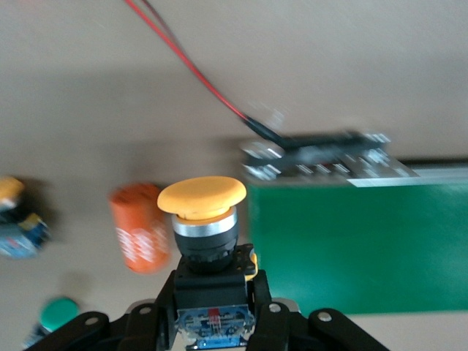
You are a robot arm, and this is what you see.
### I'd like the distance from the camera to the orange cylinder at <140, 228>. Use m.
Close to 0.261 metres.

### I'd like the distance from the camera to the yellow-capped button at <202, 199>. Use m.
Close to 0.118 metres.

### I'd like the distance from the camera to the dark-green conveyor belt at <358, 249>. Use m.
Close to 0.244 metres.

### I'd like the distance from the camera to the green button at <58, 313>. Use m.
Close to 0.333 metres.

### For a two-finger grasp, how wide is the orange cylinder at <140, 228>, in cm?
I'd say 4.6 centimetres.

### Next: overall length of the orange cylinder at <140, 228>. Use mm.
It measures roughly 90 millimetres.

